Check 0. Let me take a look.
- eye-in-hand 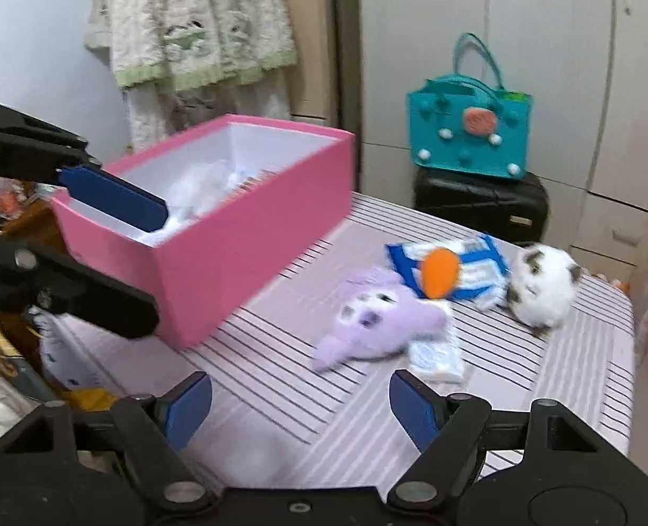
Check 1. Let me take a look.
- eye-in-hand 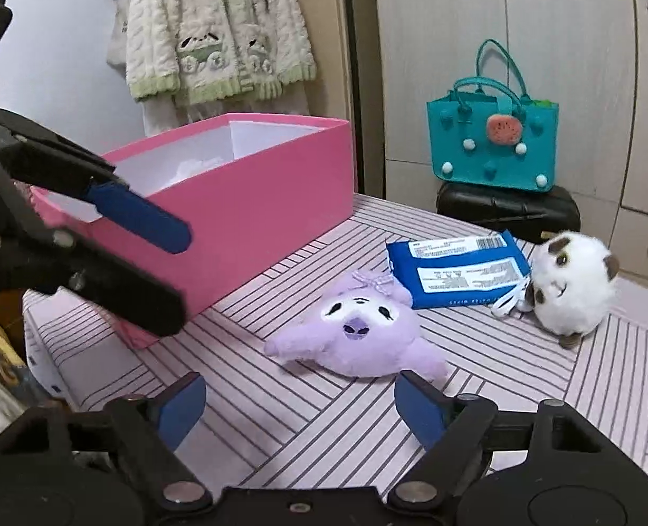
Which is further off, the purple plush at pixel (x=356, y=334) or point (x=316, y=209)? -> point (x=316, y=209)
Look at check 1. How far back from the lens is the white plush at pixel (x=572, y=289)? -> 0.222 metres
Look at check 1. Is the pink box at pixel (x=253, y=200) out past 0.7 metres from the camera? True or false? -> false
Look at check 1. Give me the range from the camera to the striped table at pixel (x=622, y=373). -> 0.212 metres
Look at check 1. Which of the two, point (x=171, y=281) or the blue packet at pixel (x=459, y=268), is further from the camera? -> the blue packet at pixel (x=459, y=268)
